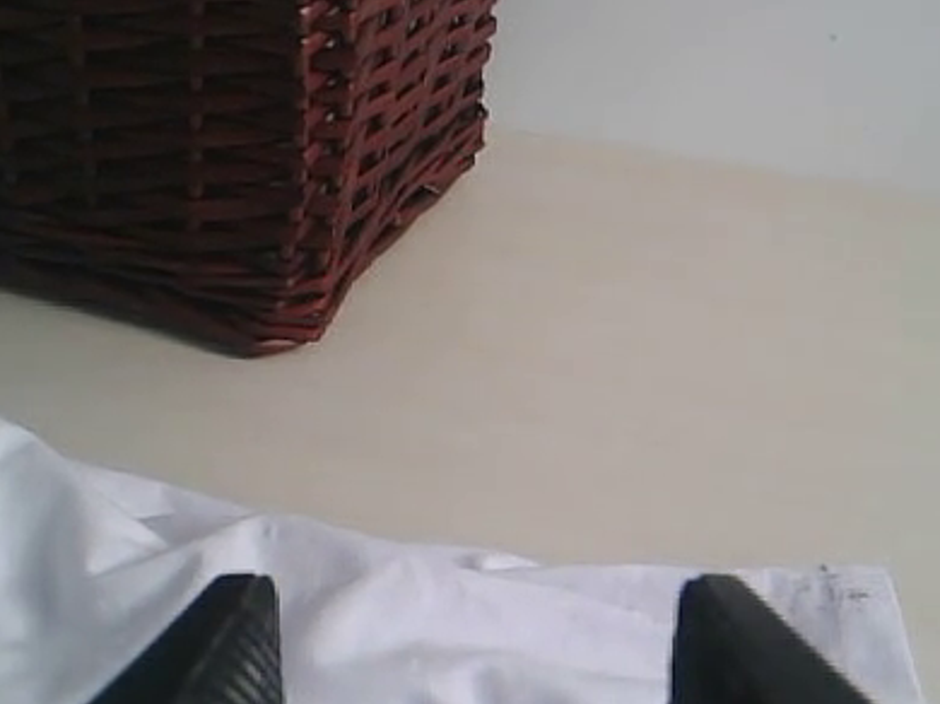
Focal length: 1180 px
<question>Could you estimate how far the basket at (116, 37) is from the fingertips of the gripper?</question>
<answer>about 33.8 cm</answer>
